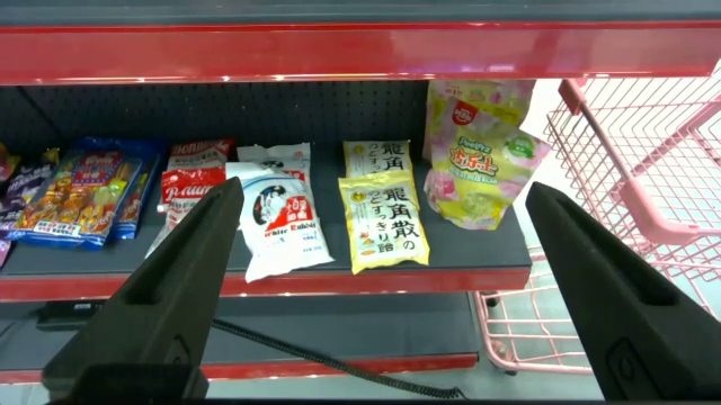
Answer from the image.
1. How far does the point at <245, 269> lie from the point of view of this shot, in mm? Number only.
572
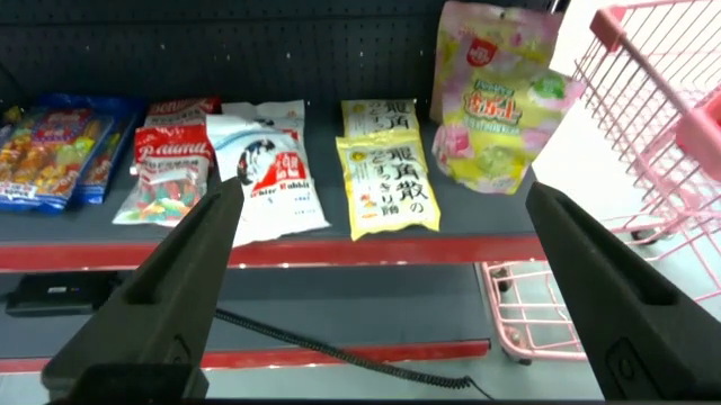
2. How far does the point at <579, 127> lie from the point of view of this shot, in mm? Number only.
1421
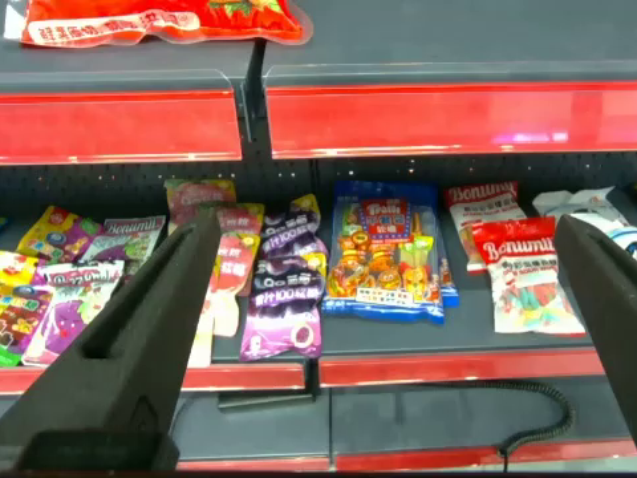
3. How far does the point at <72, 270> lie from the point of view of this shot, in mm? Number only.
620
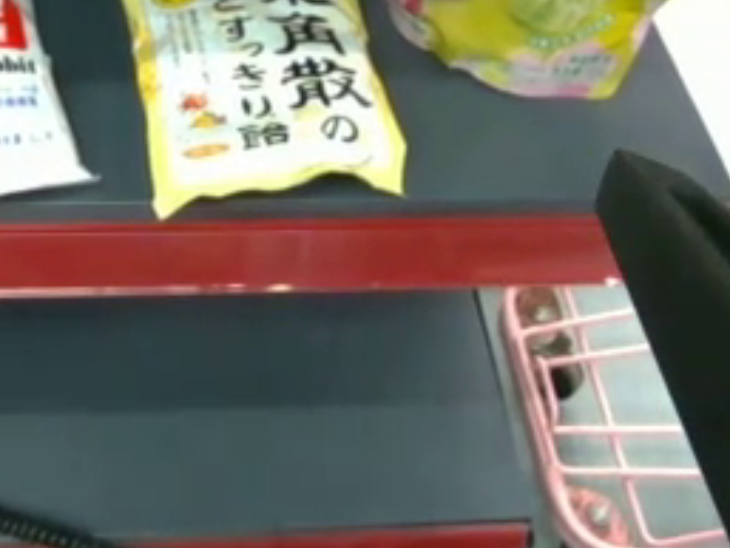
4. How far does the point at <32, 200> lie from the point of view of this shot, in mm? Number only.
419
